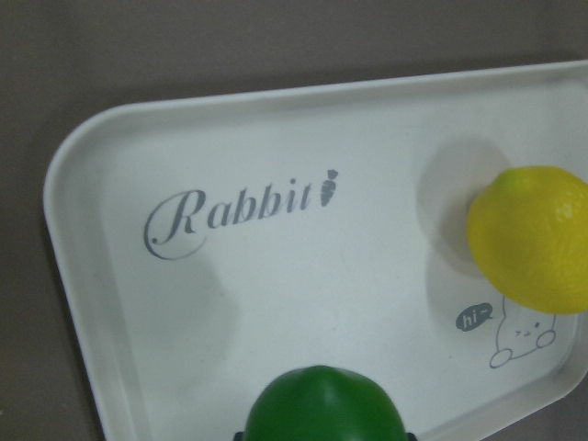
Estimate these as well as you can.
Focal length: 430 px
How much larger is the depth of the point at <304, 190> than that of the point at <306, 377>? Answer in centimetres.

Approximately 6.8 cm.

Is the point at <558, 395> farther from the camera than the point at <162, 206>, or is it the other way around?

My answer is the point at <558, 395>.

Give an estimate of the distance between the point at <304, 190> and the point at <558, 395>. Answer in centimetres.

Roughly 24.2 cm in a straight line.

Give the depth of the point at <214, 85> relative to the camera. Answer in centimetres.

I'd say 16.9 cm.

How far away from the viewer does the point at <211, 342> sit? Answer in centimetres.

Its depth is about 19.1 cm.

The point at <214, 85> to the point at <306, 377>, how far? Answer in centimetres.

The distance is about 11.4 cm.

